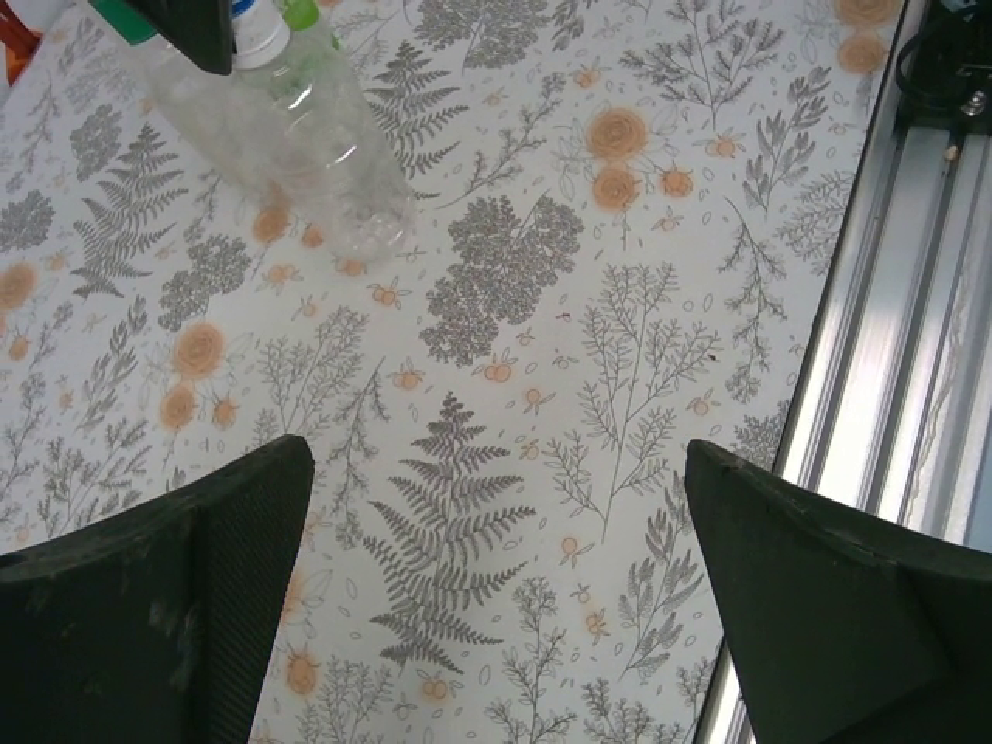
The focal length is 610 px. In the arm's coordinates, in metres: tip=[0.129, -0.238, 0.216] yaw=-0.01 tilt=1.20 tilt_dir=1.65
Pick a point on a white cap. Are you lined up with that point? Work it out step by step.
White cap: at (264, 34)
Spot straight below the gripper: (579, 519)
Error right in the picture ≈ -0.109 m
Error up in the picture ≈ 0.190 m
Picture right, in the arm's axes = (cos(yaw), sin(yaw)) = (cos(-0.01), sin(-0.01)) = (1.000, -0.010)
Picture up, in the arm's axes = (-sin(yaw), cos(yaw)) = (0.010, 1.000)
Move = error right × picture right + error up × picture up = -0.109 × (1.000, -0.010) + 0.190 × (0.010, 1.000) = (-0.107, 0.191) m
Target = tip + move = (0.129, -0.238) + (-0.107, 0.191) = (0.022, -0.047) m
Distance to move = √((-0.107)² + 0.191²) = 0.219 m
Lined up (within 0.02 m)? 0.219 ≥ 0.02, so no
